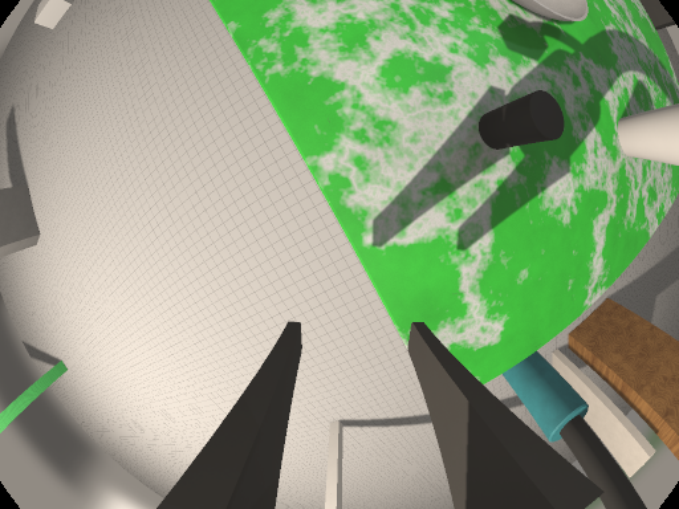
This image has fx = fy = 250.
Q: Need the farther of the cylinder at (523, 122) and the surface at (401, 357) from the camera. Reply in plain English.
A: Of the pair the cylinder at (523, 122) and the surface at (401, 357), the one farther out is the surface at (401, 357).
Q: Relative to the surface at (121, 108), how far back does the surface at (361, 427) sit in cm? Reply in plain English.
A: The depth offset of the surface at (361, 427) relative to the surface at (121, 108) is 37.4 centimetres.
Q: how far away is the surface at (439, 170) from the cylinder at (523, 122)
In cm, please. Reply in plain English.
A: Measured point to point, the cylinder at (523, 122) and the surface at (439, 170) are 6.9 centimetres apart.
